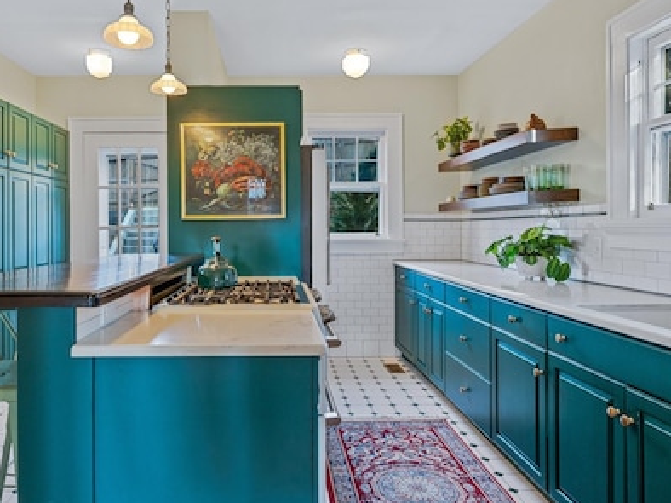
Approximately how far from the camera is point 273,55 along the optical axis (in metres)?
4.29

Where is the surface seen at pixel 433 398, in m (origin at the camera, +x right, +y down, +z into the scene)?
(0.68, 1.04, 3.84)

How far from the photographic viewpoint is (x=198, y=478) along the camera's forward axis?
1.47 m

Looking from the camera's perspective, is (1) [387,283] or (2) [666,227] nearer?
(2) [666,227]

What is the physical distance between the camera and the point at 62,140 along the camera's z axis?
4.53 m

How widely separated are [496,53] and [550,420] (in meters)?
3.09

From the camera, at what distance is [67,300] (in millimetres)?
1309

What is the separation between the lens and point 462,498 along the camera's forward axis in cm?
246

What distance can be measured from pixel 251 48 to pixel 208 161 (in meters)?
1.25

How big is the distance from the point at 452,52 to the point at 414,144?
925 mm

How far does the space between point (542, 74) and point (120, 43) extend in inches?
111

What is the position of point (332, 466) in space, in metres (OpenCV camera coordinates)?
(-0.03, 1.11, 2.73)

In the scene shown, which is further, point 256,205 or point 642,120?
point 256,205

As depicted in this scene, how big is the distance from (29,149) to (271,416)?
11.6ft

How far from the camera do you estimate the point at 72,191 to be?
4689mm

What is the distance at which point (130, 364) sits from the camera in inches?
56.2

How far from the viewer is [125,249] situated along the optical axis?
15.8 feet

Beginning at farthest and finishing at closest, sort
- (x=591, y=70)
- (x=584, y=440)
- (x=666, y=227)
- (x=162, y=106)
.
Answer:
(x=162, y=106)
(x=591, y=70)
(x=666, y=227)
(x=584, y=440)

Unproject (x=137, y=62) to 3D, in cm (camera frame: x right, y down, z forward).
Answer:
(-173, -164, 431)

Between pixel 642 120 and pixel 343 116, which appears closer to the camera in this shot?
pixel 642 120

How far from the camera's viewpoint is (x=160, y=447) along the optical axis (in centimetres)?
145

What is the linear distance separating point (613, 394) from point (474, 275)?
70.0 inches

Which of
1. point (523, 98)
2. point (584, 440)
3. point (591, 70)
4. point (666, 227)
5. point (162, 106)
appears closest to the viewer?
point (584, 440)
